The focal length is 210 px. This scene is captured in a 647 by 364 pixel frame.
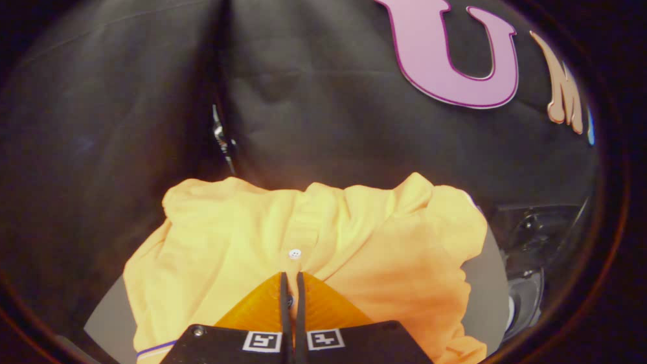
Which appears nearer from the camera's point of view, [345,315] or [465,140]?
[345,315]

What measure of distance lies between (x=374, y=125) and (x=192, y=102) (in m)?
0.374

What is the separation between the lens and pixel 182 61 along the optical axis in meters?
0.260

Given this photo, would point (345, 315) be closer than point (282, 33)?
Yes

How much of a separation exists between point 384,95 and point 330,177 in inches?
10.45

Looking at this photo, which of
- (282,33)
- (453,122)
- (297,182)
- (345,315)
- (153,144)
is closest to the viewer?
(345,315)

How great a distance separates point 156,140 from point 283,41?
1.082ft

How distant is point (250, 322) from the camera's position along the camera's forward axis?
0.075 m

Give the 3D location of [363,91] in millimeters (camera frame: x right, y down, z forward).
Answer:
(85, -209, 387)

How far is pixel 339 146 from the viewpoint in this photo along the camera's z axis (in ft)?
1.597

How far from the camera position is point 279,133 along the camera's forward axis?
0.482m

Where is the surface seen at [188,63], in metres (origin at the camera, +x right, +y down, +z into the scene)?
(-0.237, -0.257, 0.271)

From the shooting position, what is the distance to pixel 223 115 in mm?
455

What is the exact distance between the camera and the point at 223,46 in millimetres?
337

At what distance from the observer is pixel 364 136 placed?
458 mm

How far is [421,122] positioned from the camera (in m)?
0.400

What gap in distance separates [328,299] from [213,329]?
6.6 centimetres
